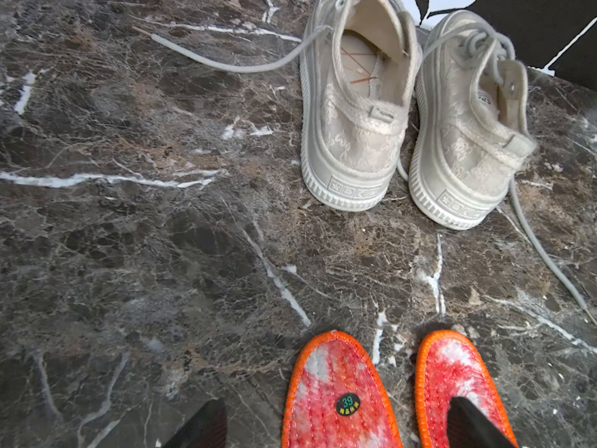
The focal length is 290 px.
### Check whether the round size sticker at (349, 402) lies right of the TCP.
yes

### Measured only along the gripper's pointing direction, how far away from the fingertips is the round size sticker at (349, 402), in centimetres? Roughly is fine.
6

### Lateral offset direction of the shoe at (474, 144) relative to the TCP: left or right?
right

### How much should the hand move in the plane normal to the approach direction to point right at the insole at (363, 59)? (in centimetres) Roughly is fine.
right: 3 / up: 12

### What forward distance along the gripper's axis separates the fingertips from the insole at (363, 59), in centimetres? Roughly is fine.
29

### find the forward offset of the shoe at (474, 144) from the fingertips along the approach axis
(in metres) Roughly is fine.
0.17

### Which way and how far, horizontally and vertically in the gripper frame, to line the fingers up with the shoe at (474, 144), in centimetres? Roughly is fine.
right: 11 / up: 6

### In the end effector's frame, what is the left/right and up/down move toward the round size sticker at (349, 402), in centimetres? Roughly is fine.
right: 1 / down: 8

